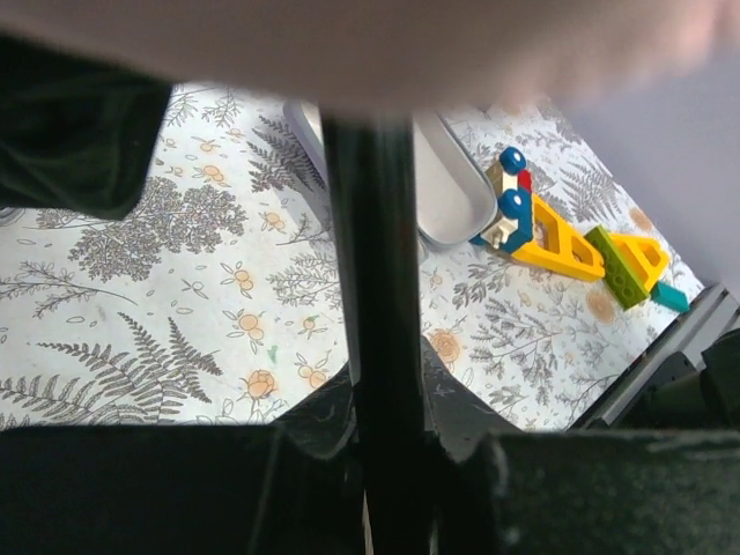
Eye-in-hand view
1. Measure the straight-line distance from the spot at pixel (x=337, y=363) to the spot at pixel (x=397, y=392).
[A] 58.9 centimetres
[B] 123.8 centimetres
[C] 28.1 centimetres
C
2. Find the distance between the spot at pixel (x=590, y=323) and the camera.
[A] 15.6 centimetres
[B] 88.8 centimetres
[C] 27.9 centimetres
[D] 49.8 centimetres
D
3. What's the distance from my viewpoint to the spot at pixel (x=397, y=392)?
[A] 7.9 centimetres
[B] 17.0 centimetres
A
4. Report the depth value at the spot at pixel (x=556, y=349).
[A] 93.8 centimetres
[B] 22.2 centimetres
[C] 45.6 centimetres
C
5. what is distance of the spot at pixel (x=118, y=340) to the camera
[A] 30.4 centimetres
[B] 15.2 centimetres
A
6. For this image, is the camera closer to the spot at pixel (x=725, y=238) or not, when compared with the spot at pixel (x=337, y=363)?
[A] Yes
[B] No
B
